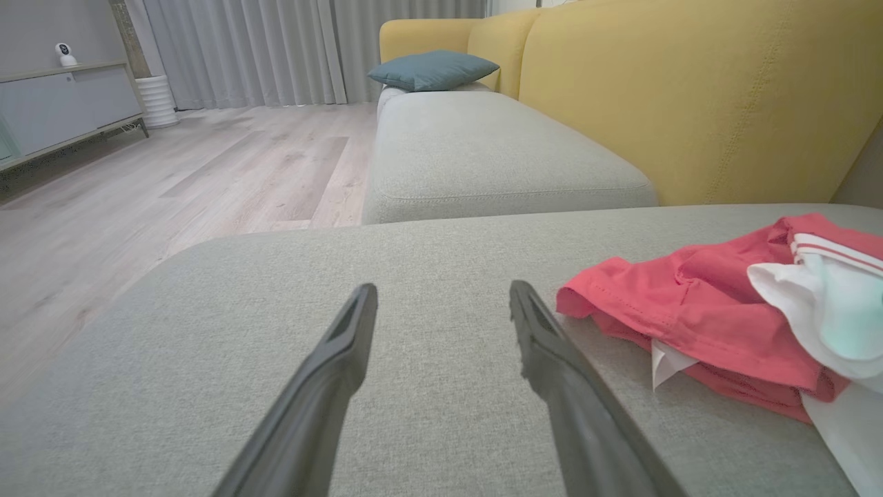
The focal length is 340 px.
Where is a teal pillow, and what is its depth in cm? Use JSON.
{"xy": [433, 71], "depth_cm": 150.0}
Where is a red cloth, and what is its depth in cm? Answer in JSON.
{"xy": [679, 299], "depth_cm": 20.8}
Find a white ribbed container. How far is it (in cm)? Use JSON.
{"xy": [161, 118], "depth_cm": 255.6}
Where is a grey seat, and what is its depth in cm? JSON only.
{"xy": [133, 422], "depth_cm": 20.0}
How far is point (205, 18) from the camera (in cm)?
286.8
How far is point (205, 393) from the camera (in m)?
0.21
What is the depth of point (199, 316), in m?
0.28
